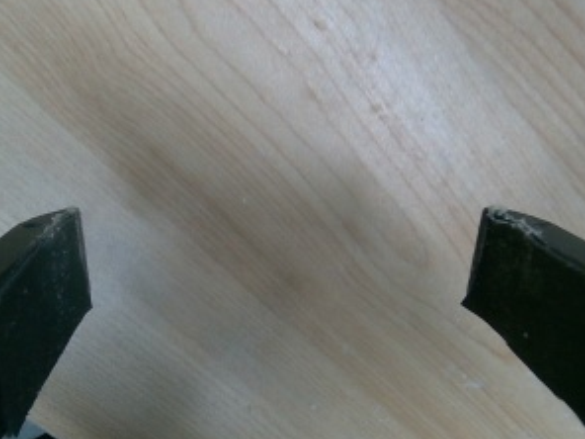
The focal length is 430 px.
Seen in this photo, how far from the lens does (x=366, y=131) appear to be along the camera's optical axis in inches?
4.77

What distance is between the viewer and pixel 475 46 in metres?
0.119

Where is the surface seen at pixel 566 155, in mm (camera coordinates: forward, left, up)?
(133, -80, 19)

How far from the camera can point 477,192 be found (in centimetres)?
13.2

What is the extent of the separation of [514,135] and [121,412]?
14.7 centimetres

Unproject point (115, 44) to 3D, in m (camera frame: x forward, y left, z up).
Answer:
(0.104, 0.045, 0.044)

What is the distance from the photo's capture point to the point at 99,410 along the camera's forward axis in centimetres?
13.4

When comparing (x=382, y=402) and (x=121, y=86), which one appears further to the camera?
(x=382, y=402)

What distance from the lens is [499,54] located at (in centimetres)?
12.1

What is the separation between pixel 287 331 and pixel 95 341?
59mm

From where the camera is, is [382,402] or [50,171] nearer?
[50,171]

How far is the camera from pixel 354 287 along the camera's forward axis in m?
0.134

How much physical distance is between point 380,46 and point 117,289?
0.100 m

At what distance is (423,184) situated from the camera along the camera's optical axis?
0.421ft

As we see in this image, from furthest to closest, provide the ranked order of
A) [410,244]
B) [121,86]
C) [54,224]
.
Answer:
[410,244]
[121,86]
[54,224]

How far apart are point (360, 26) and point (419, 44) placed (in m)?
0.017

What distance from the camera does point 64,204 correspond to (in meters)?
0.114

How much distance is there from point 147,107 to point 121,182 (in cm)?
2.2

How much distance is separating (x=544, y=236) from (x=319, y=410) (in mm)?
97

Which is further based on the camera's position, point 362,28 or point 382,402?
point 382,402

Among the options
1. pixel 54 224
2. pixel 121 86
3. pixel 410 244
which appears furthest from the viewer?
pixel 410 244

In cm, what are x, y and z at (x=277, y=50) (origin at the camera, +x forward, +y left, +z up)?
(11.1, 0.4, 4.4)

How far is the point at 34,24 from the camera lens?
0.328ft
